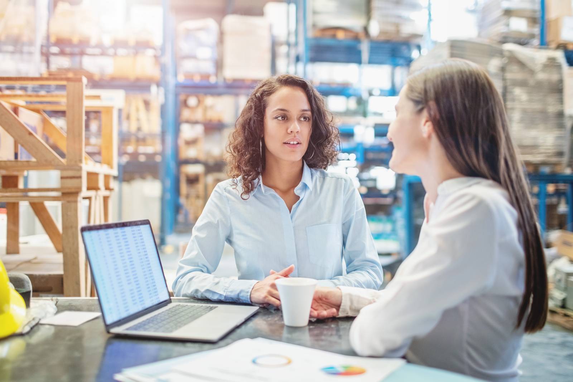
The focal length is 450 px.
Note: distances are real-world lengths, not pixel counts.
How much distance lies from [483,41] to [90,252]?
15.8 ft

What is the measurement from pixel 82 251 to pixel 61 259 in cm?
52

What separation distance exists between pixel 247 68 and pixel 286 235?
5424mm

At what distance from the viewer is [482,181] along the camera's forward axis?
89cm

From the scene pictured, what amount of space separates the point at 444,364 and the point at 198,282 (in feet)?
2.66

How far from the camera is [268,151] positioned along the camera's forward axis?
77.7 inches

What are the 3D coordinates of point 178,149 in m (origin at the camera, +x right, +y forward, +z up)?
(-1.87, 7.82, 0.72)

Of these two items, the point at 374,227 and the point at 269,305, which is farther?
the point at 374,227

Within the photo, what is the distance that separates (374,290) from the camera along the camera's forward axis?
122 cm

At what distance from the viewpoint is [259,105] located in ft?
6.42

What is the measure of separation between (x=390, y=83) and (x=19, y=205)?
5.88 m

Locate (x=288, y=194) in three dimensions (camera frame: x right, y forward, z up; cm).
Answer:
(1, 187, -2)

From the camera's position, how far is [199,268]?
1.59m

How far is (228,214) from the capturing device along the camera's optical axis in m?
1.75

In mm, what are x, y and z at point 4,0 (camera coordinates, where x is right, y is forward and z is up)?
(-3281, 5266, 2217)

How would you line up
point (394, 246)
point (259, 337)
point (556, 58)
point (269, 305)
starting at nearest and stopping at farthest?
1. point (259, 337)
2. point (269, 305)
3. point (556, 58)
4. point (394, 246)

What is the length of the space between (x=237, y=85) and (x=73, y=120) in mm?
4935

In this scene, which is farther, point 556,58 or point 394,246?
point 394,246

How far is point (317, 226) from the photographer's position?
5.77 feet

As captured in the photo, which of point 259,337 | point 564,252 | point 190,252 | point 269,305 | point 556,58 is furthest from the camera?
point 556,58

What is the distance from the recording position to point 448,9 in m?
6.25

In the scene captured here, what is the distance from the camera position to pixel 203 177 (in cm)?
737

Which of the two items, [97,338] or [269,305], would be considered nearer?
[97,338]
